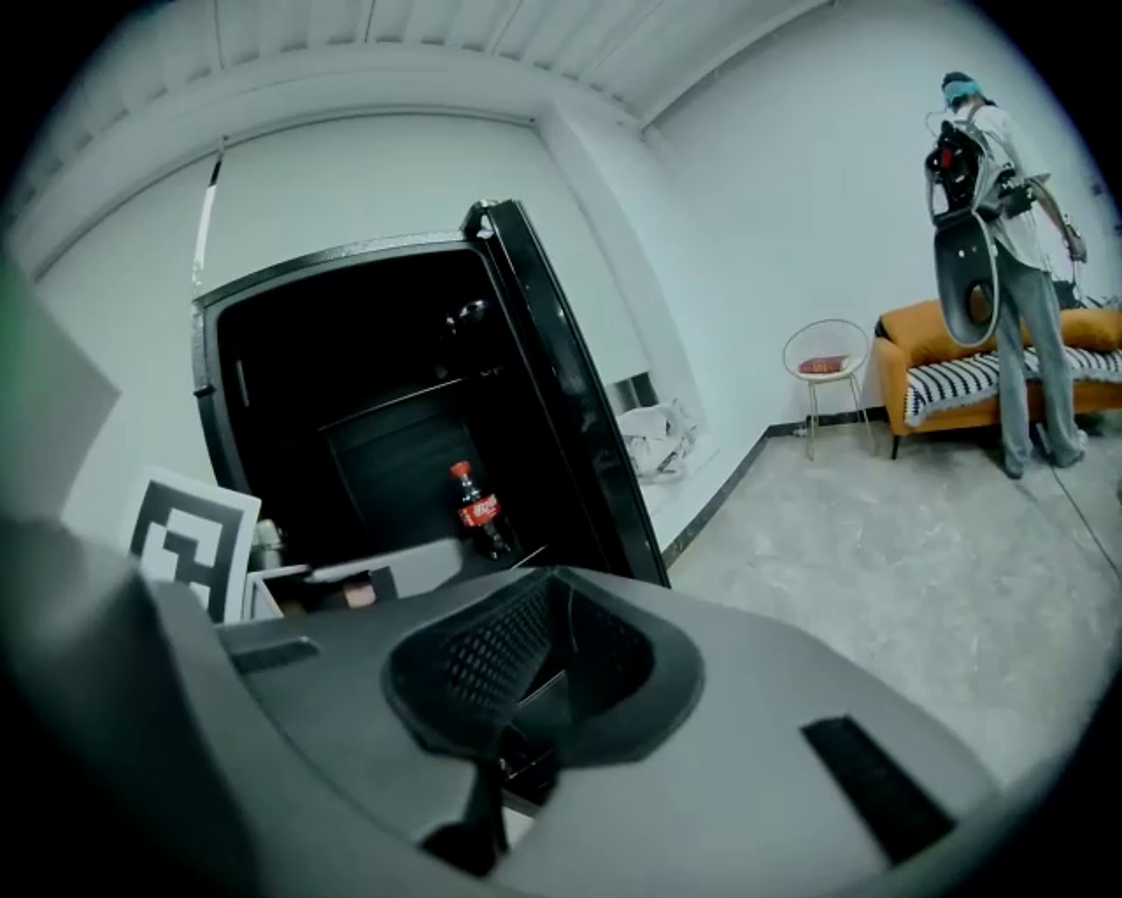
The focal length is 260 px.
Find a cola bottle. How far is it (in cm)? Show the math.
Location: (481, 513)
Endpoints: (463, 462), (495, 559)
Span in pixels = √((495 - 463)² + (559 - 462)²) = 102 px
Real span ≈ 15.9 cm
Depth = focal length · real span / span in pixels = 260 · 15.9 / 102 = 40.5 cm
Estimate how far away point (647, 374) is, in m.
1.349
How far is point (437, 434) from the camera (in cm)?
53.9
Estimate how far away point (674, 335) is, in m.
1.164
